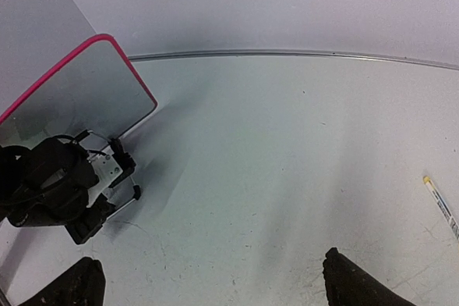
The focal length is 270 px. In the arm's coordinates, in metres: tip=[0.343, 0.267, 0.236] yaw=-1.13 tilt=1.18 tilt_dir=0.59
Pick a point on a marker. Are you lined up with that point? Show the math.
Marker: pixel (430, 187)
Where the gripper would land, going straight down: (284, 304)
Offset right in the image: about 0.218 m
Offset up in the image: about 0.099 m
Image right, in the arm's axes = (cos(yaw), sin(yaw)) = (cos(-1.13), sin(-1.13)) = (0.427, -0.904)
Image up, in the arm's axes = (-sin(yaw), cos(yaw)) = (0.904, 0.427)
Move = offset right * image right + offset up * image up = 0.218 * (0.427, -0.904) + 0.099 * (0.904, 0.427) = (0.183, -0.155) m
New position = tip + move = (0.343, 0.267) + (0.183, -0.155) = (0.526, 0.112) m
Length of the move = sqrt(0.183^2 + (-0.155)^2) = 0.240 m
Lined up (within 0.02 m)? 0.240 >= 0.02, so no
